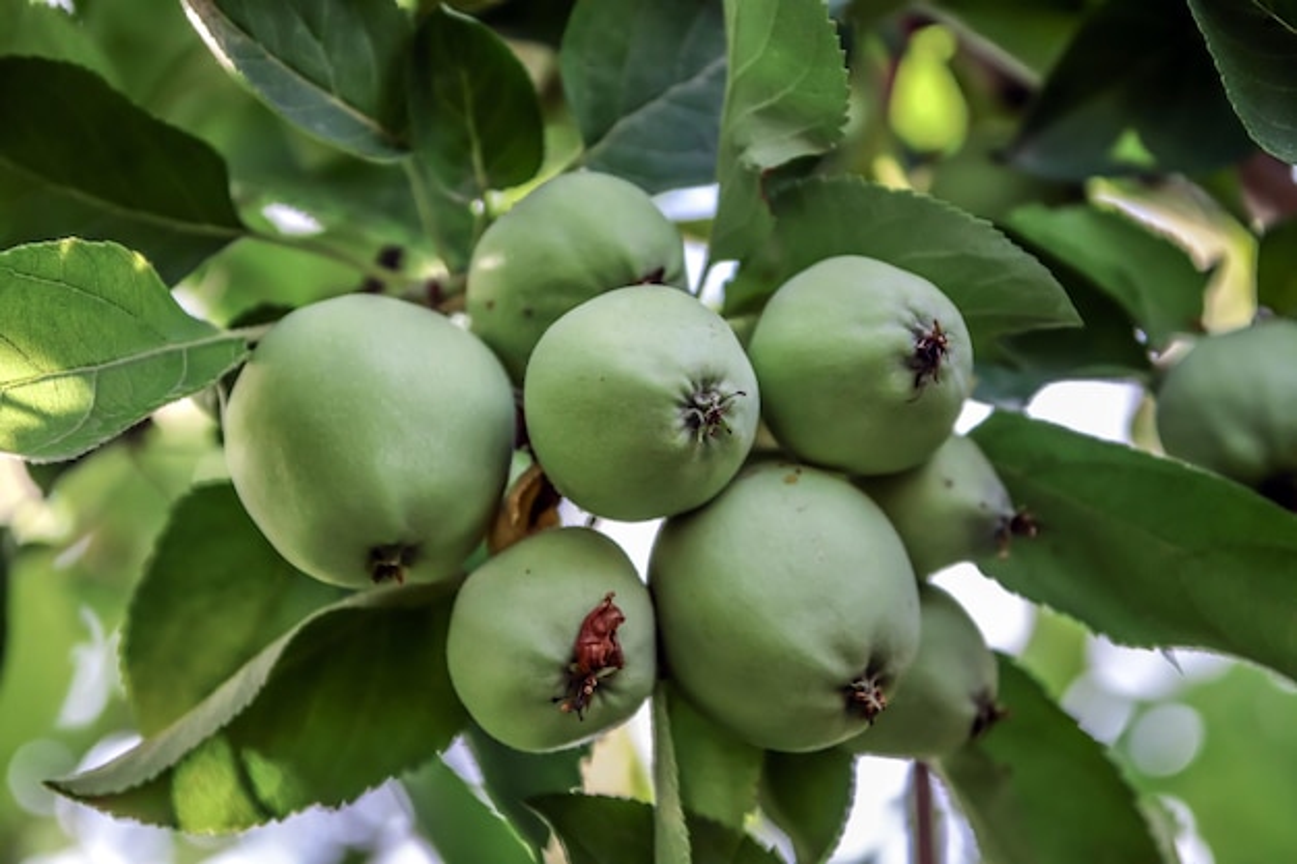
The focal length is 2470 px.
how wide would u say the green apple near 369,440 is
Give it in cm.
Roughly 4.5 cm.
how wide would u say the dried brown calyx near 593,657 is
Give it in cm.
Roughly 0.8 cm.
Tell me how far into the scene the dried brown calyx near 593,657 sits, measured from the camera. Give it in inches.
Roughly 14.7 in.
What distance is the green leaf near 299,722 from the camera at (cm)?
Roughly 43.2 cm.
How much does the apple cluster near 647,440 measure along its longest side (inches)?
Roughly 4.8 in.
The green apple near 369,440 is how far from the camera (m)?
Roughly 0.378 m.
